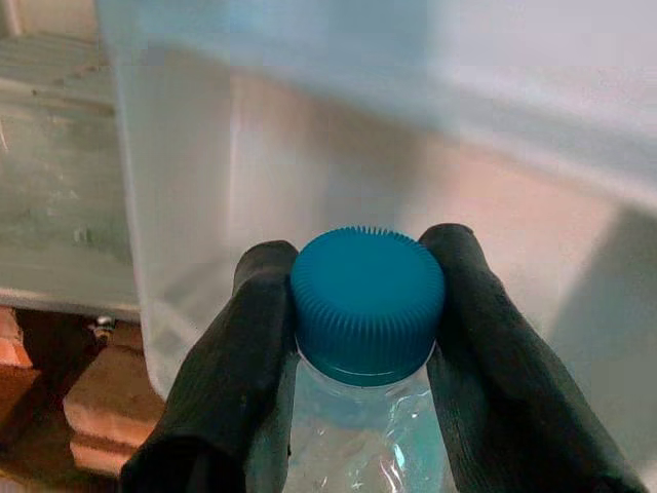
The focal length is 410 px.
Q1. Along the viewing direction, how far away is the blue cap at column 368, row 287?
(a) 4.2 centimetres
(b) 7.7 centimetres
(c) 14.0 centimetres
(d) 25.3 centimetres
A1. b

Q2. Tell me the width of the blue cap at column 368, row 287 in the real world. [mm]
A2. 26 millimetres.

